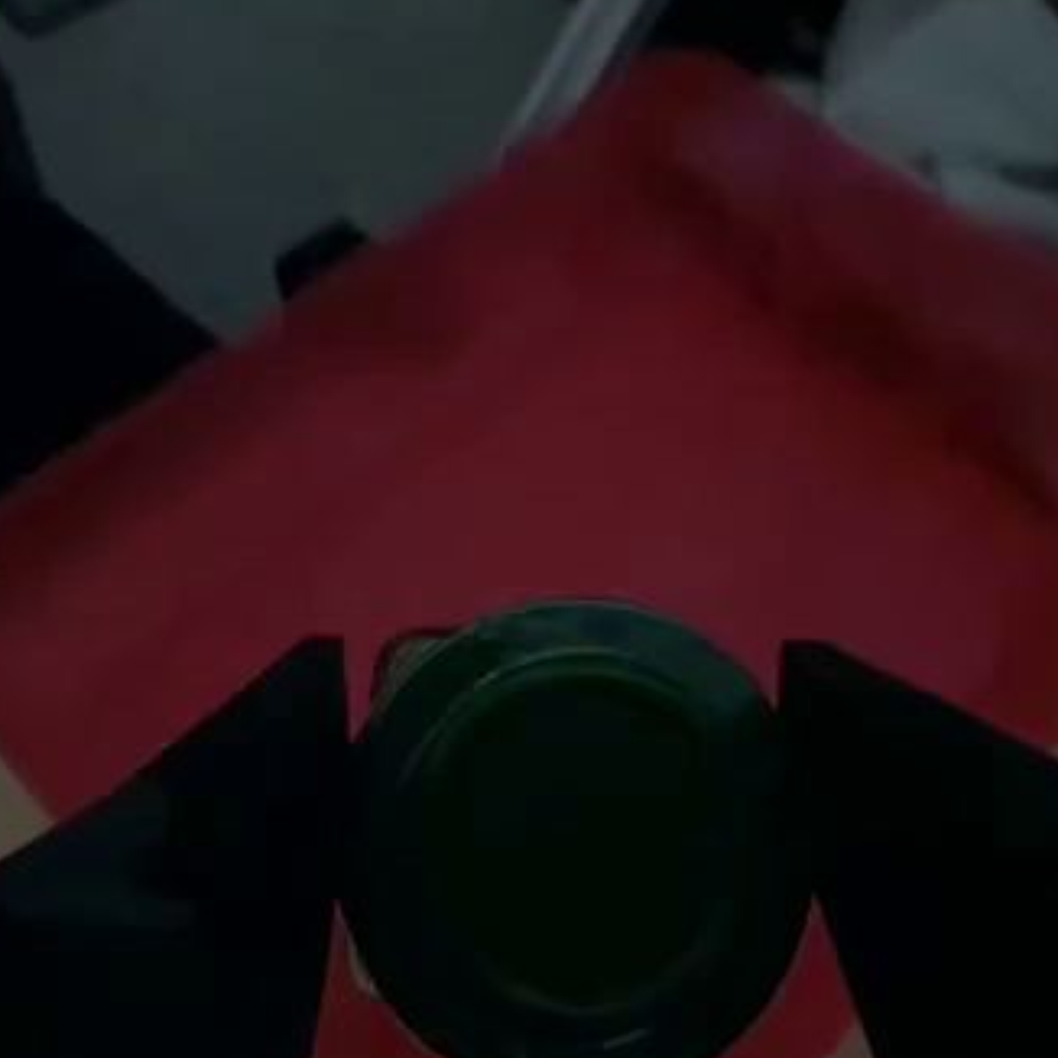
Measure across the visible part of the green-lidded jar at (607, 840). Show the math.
Actual size ≈ 4.1 cm
Edge pixels: (348, 840), (809, 840)
Size in the image = 809 - 348 = 461 px
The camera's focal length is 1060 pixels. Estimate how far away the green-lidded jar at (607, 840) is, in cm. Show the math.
Distance from the camera = focal length * actual size / size in the image = 1060 * 4.1 / 461 = 9.4 cm
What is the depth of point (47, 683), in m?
0.26
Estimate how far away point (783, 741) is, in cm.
9.6
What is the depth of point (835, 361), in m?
0.32
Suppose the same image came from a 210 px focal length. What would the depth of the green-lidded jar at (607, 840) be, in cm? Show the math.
Distance from the camera = focal length * actual size / size in the image = 210 * 4.1 / 461 = 1.9 cm
